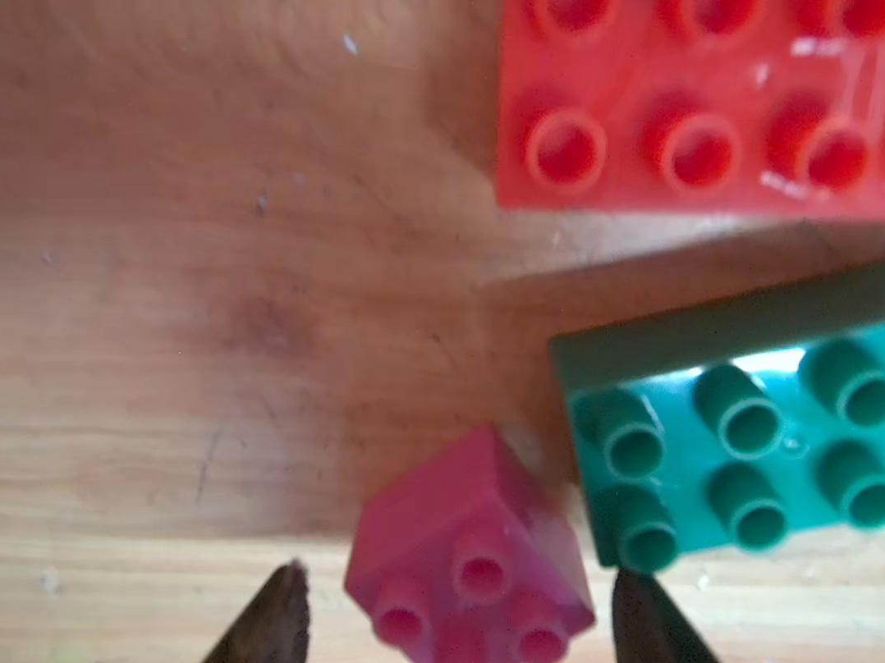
[request] Suppose the planner mirrors the frame horizontally. Which side, right or left, holds the green brick seen at <772, 413>?
[reply] left
[request] Should I advise someone starting from the green brick seen at <772, 413> to search to the left in the image for the pink lego brick seen at <465, 580>?
[reply] yes
